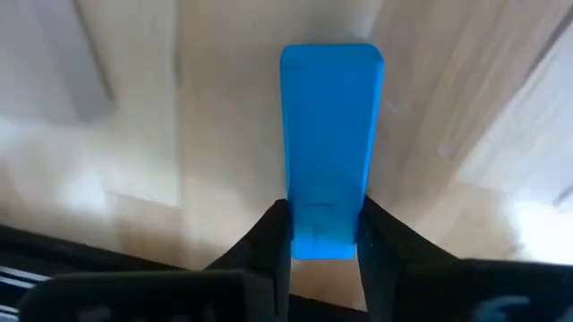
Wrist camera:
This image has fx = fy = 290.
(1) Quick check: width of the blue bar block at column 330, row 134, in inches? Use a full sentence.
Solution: The blue bar block at column 330, row 134 measures 0.9 in across.
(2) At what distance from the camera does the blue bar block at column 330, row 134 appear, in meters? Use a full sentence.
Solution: The range from the camera to the blue bar block at column 330, row 134 is 0.075 m.
